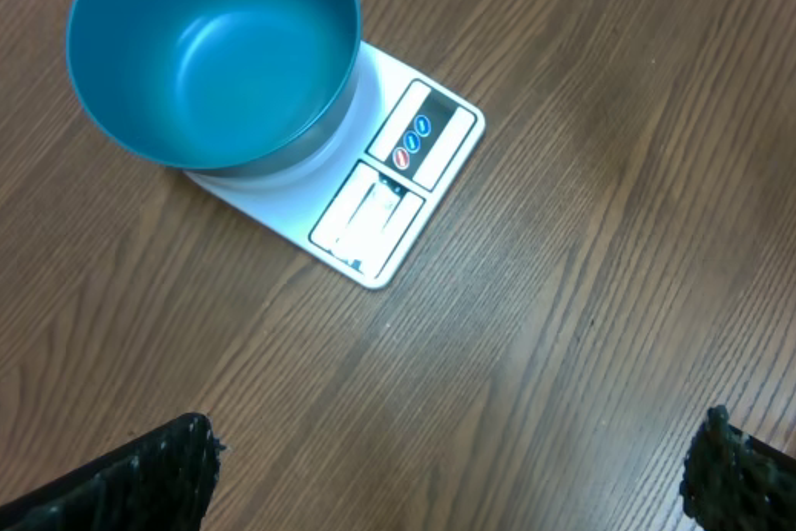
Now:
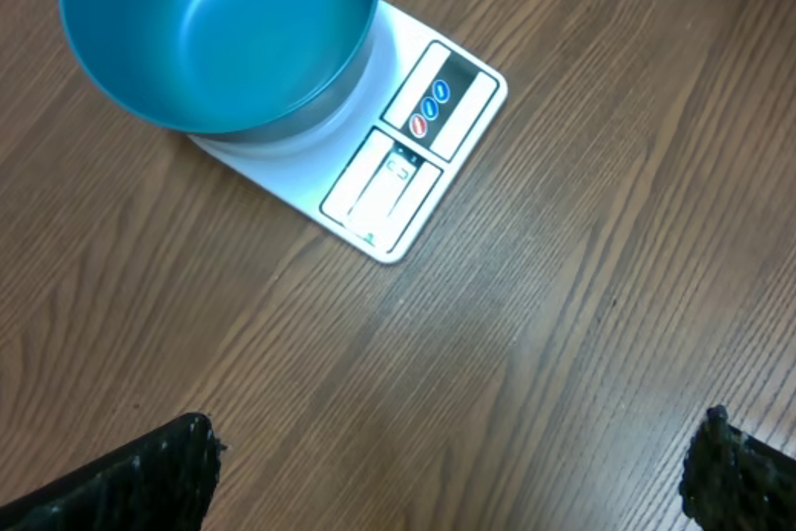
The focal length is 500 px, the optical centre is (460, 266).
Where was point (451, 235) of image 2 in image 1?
[435, 261]
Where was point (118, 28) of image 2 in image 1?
[120, 74]
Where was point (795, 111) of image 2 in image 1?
[756, 137]
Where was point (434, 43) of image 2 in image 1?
[415, 82]
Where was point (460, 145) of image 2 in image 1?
[442, 175]
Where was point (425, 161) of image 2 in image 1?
[408, 191]
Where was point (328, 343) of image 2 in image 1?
[318, 367]
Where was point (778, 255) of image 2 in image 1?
[747, 273]
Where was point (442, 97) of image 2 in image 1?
[423, 131]
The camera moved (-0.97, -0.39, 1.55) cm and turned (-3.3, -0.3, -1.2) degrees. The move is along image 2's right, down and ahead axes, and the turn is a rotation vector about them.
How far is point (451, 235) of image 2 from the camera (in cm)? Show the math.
Same point in image 1: (435, 261)
Lens distortion: small
Without the rotation = (435, 261) rotated by (3.3, 0.3, 1.2) degrees = (438, 232)
Disparity in x = 438 − 451 = -13 px
Pixels from centre = 438 − 460 = -22 px
Depth = (focal length × move right − pixels from centre × move ahead) ÷ disparity = (500 × (-0.97) − (-22) × 1.55) ÷ (-13) = (-485 − (-34.1)) ÷ (-13) = -450.9 ÷ (-13) = 34.7 cm
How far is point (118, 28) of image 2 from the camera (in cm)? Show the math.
Same point in image 1: (120, 74)
Lens distortion: small
Without the rotation = (120, 74) rotated by (3.3, 0.3, 1.2) degrees = (120, 34)
Disparity in y = 34 − 28 = 6 px, too small to triangulate
Depth by eye ≈ 27.8 cm
